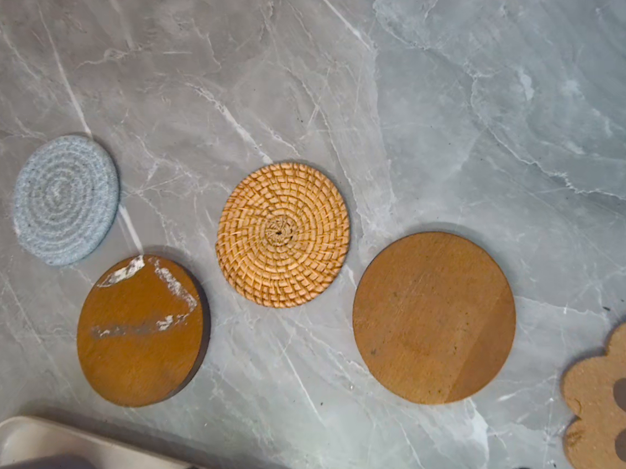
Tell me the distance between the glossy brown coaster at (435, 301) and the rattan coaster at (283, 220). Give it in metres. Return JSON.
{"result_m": 0.128}

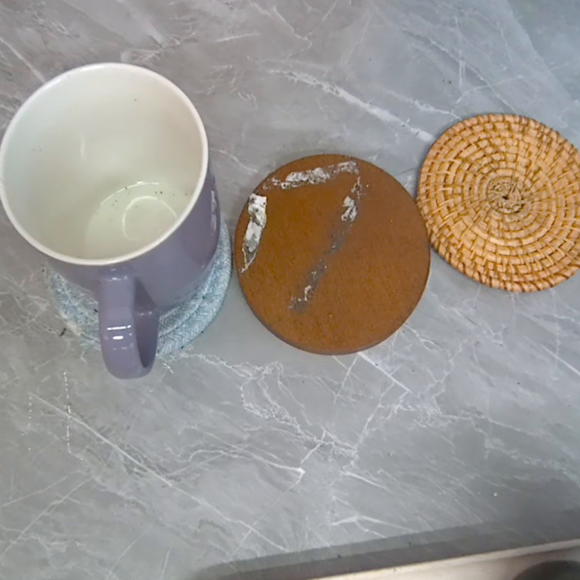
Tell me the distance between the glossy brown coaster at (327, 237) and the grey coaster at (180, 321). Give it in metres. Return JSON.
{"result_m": 0.092}

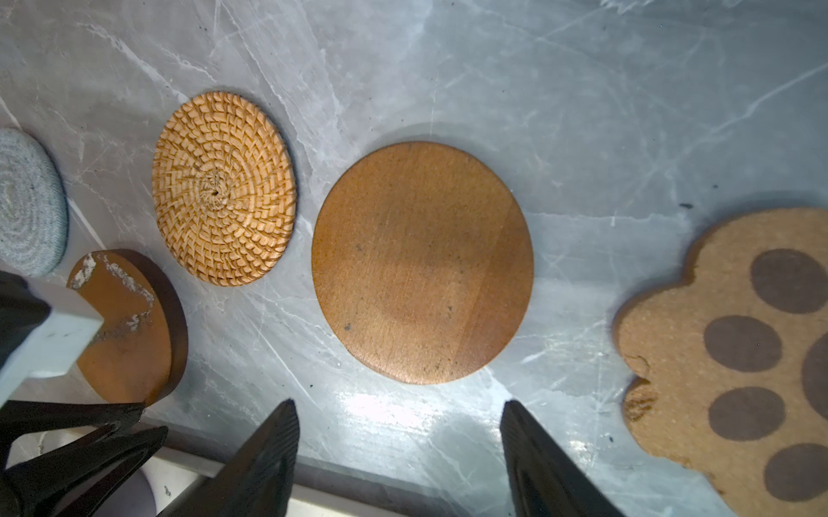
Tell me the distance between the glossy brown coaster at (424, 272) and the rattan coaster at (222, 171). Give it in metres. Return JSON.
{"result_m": 0.133}

